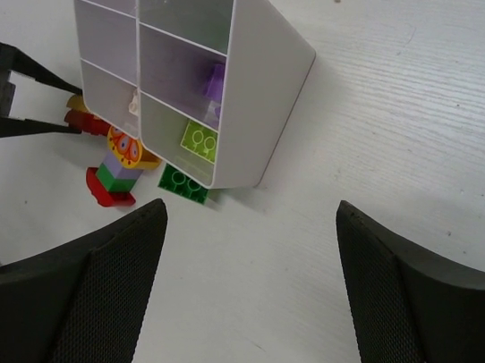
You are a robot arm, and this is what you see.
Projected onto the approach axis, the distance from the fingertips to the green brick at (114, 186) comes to 15.6 cm.
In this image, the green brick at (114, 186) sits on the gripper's left.
